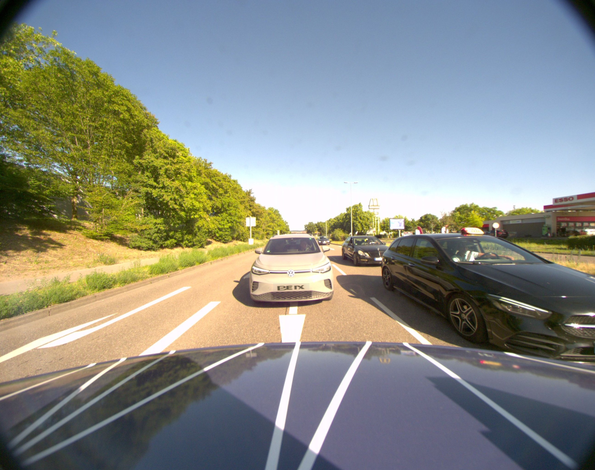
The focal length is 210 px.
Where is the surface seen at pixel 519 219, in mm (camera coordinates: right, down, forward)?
(41794, -3342, 39496)

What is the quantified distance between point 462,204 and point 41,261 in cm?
8834

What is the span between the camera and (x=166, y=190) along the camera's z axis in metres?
14.0

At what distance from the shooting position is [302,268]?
14.5ft

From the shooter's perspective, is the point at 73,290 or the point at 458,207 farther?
the point at 458,207

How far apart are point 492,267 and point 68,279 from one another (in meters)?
12.8

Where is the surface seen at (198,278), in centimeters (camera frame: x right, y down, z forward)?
(-431, 177, 895)

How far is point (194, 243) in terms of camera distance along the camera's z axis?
20.0 m

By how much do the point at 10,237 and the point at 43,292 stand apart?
7.27m

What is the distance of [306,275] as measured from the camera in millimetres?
4241

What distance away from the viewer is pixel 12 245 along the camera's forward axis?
9214mm

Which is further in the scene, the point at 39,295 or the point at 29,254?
the point at 29,254

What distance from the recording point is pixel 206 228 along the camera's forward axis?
69.0 ft

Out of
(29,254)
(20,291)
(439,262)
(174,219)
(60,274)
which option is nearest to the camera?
(439,262)

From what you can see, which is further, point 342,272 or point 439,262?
point 342,272

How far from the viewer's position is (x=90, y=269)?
9632 mm

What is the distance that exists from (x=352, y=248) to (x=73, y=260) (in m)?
13.7

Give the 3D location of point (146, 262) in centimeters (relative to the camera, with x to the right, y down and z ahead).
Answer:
(-903, 149, 1237)

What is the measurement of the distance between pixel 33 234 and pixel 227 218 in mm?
18631

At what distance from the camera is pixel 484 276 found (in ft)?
10.3

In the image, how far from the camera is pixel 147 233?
14.1 metres

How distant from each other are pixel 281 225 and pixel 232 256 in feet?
206

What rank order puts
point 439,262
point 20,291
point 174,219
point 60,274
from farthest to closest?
point 174,219 → point 60,274 → point 20,291 → point 439,262
